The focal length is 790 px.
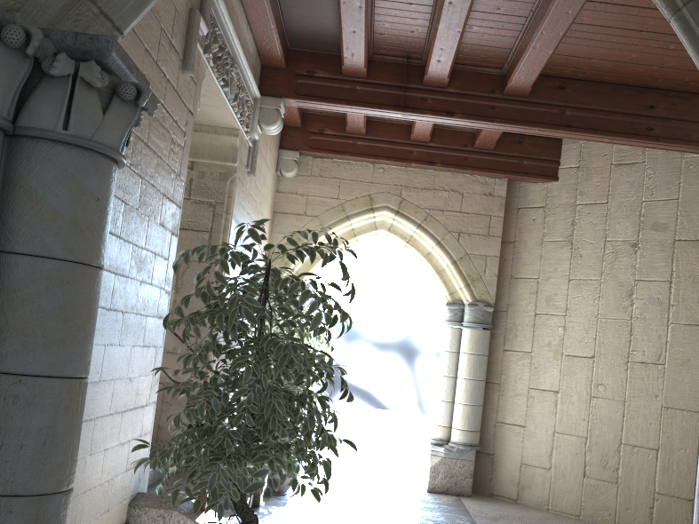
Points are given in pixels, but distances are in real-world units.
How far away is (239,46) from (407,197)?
2.95m

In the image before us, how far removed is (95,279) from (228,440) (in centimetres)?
110

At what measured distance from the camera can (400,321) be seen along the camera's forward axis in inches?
356

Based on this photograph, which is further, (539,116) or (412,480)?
(412,480)

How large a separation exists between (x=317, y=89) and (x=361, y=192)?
5.57 feet

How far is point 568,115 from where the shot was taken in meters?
5.73

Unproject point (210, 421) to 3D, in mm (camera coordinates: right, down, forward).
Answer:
(-524, 600, 2951)

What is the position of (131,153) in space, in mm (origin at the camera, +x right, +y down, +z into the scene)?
(-829, -412, 3048)

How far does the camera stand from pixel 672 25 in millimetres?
1739

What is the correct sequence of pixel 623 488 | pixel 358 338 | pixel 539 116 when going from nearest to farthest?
pixel 539 116
pixel 623 488
pixel 358 338

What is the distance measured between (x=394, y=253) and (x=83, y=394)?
758 cm

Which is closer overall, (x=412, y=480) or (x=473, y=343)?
(x=473, y=343)

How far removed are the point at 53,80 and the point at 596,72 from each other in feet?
15.5

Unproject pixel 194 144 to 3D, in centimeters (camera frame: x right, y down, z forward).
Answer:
(-102, -77, 526)

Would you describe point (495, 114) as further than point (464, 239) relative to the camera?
No

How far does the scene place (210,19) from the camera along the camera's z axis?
13.1 feet

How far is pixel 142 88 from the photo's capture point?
167cm

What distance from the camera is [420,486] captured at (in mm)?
7277

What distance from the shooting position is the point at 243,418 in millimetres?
2691

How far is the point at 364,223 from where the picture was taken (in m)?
7.42

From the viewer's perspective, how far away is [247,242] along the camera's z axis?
19.7ft

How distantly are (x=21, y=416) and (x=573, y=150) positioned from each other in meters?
6.32

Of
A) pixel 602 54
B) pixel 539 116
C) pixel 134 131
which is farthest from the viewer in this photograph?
pixel 539 116
